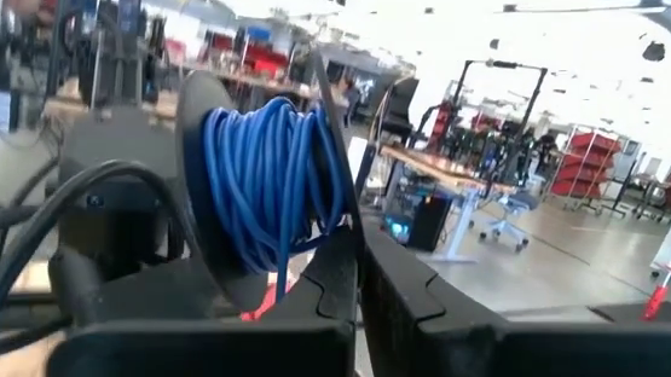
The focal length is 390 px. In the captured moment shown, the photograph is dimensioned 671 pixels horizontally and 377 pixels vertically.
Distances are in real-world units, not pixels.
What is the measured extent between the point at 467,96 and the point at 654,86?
2.50 metres

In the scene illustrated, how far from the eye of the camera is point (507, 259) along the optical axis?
4.02m

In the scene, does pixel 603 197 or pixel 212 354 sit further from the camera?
pixel 603 197

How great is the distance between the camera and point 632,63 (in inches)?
190.58

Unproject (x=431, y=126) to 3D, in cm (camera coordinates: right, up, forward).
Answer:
(106.6, 70.3, 438.9)

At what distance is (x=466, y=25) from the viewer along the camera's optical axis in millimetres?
4994

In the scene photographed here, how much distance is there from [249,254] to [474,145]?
4233 mm

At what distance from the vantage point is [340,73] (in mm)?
5506

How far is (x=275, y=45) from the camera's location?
5.49 m

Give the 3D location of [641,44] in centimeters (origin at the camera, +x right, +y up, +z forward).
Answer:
(366.1, 173.5, 473.0)

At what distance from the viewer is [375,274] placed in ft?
0.27

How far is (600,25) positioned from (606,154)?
5.476 ft

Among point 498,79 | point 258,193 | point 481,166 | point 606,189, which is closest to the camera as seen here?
point 258,193

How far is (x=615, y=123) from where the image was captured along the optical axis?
5135 mm

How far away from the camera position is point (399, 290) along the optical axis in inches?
2.72

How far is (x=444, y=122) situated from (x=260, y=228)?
4.47 m

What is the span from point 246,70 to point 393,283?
5.77m

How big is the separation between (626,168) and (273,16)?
206.55 inches

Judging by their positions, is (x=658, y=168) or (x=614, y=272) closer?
(x=614, y=272)

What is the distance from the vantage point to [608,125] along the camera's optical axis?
516.5 centimetres

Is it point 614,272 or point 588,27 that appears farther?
point 588,27

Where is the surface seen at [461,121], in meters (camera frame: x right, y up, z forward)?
(1.375, 0.741, 4.302)

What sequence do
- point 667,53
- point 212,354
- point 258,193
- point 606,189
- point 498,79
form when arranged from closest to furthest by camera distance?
point 212,354 → point 258,193 → point 498,79 → point 667,53 → point 606,189
